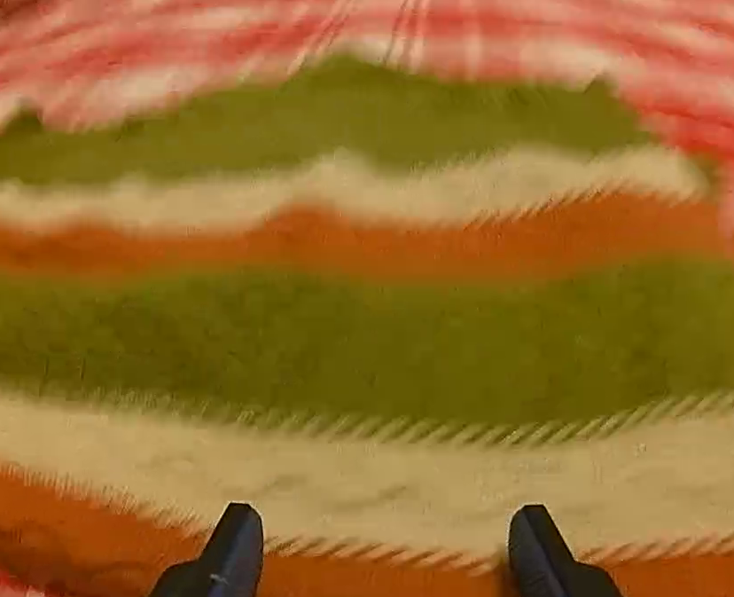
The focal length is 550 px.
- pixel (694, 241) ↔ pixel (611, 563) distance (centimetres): 12
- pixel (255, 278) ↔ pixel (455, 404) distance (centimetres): 8
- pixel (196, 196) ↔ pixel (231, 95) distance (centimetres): 13
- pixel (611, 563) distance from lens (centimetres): 11
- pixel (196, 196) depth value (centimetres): 22
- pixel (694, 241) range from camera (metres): 0.17
